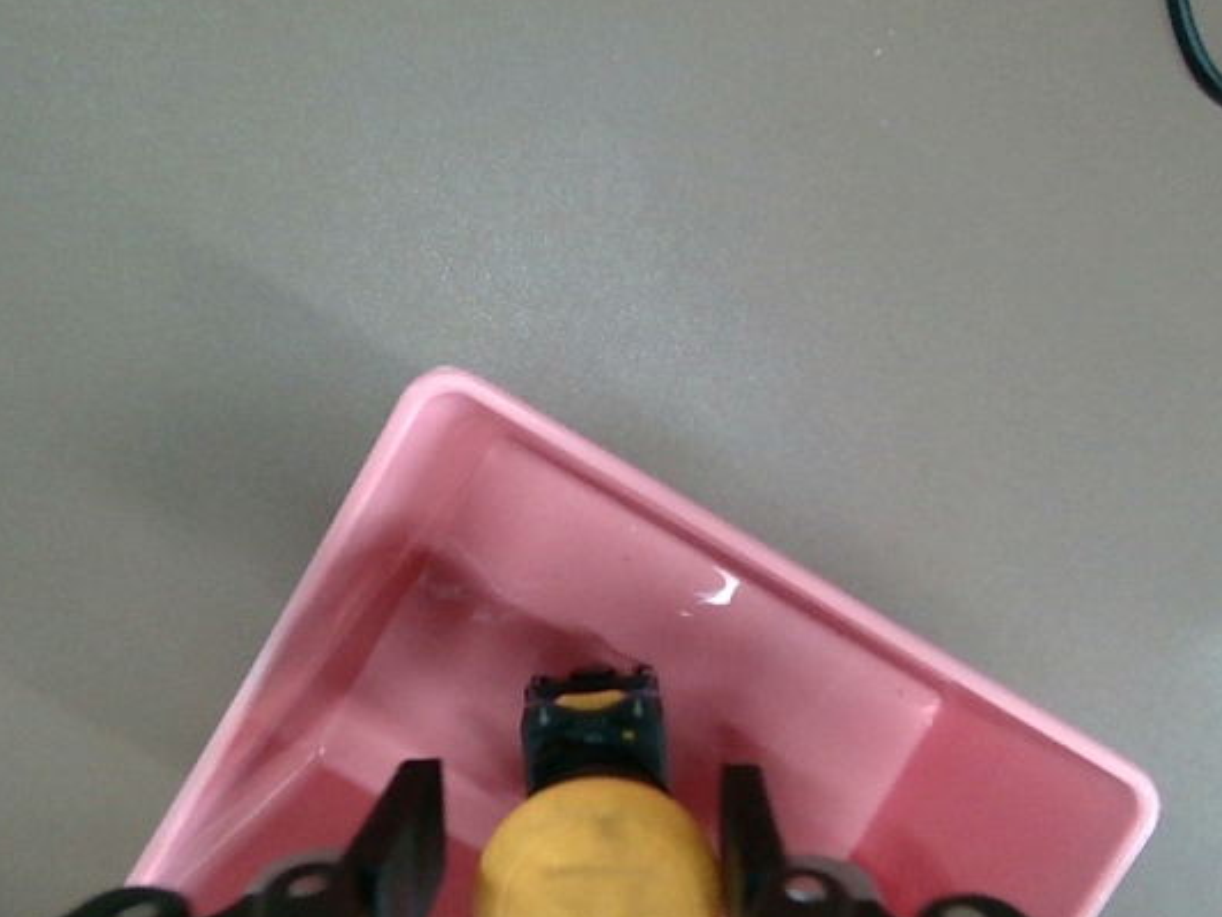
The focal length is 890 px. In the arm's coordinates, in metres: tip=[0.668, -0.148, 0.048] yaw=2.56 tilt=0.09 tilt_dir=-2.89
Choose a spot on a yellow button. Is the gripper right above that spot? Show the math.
Yellow button: at (593, 897)
Going straight down, the gripper lands at: (585, 814)
Gap right in the image ≈ 0.000 m
Gap up in the image ≈ 0.000 m
Image right, in the arm's axes = (cos(yaw), sin(yaw)) = (cos(2.56), sin(2.56)) = (-0.836, 0.549)
Image up, in the arm's axes = (-sin(yaw), cos(yaw)) = (-0.549, -0.836)
Move = gap right × image right + gap up × image up = 0.000 × (-0.836, 0.549) + 0.000 × (-0.549, -0.836) = (0.000, 0.000) m
New position = tip + move = (0.668, -0.148) + (0.000, 0.000) = (0.668, -0.148) m
Distance to move = √(0.000² + 0.000²) = 0.000 m
Lined up (within 0.02 m)? 0.000 < 0.02, so yes
